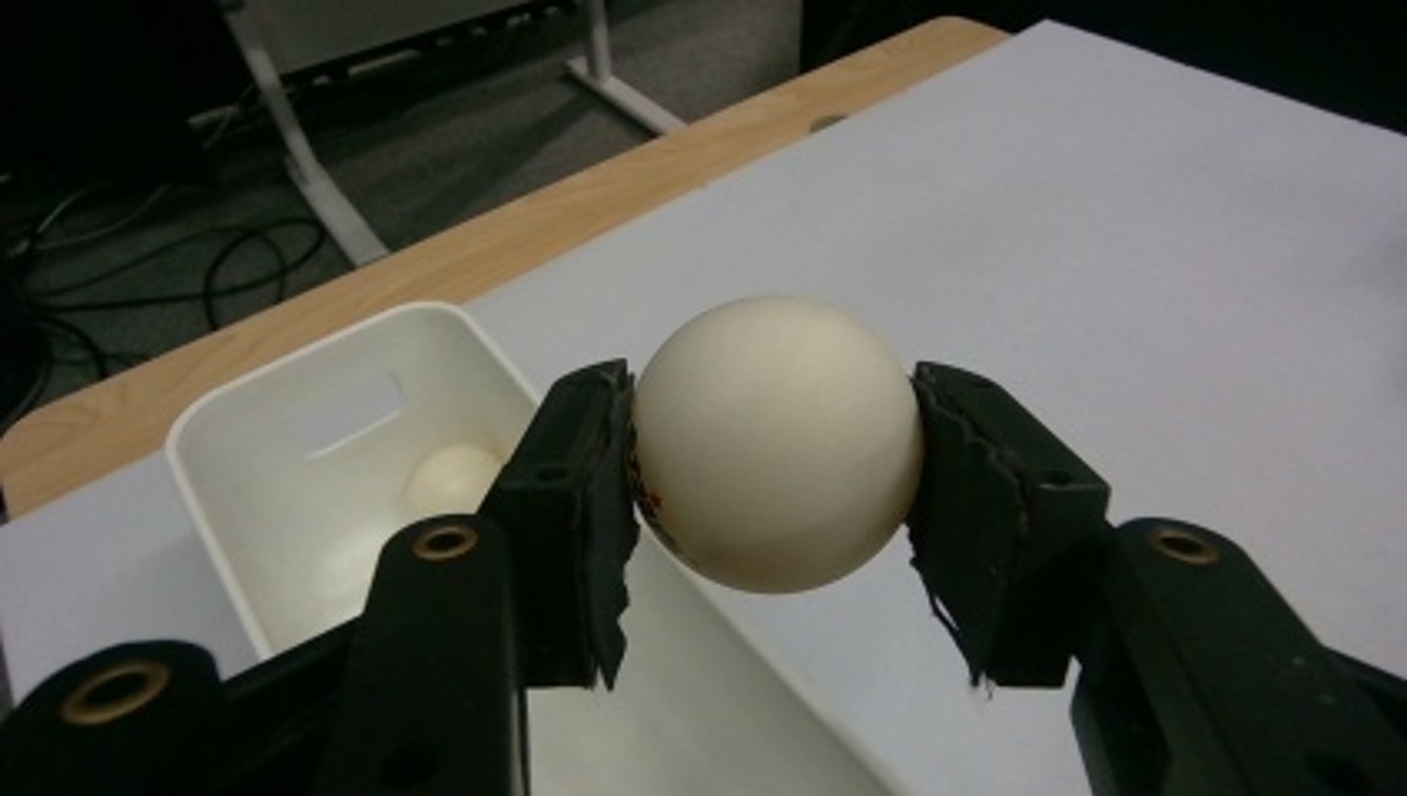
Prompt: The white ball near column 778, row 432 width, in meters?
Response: 0.038

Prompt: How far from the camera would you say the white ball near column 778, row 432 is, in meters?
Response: 0.089

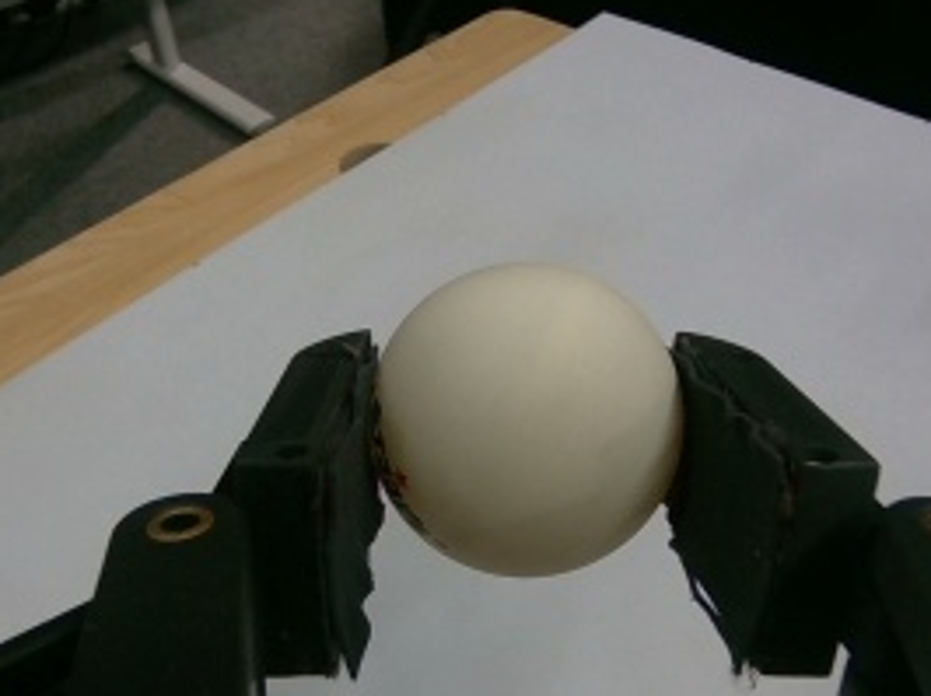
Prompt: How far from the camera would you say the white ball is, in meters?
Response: 0.089

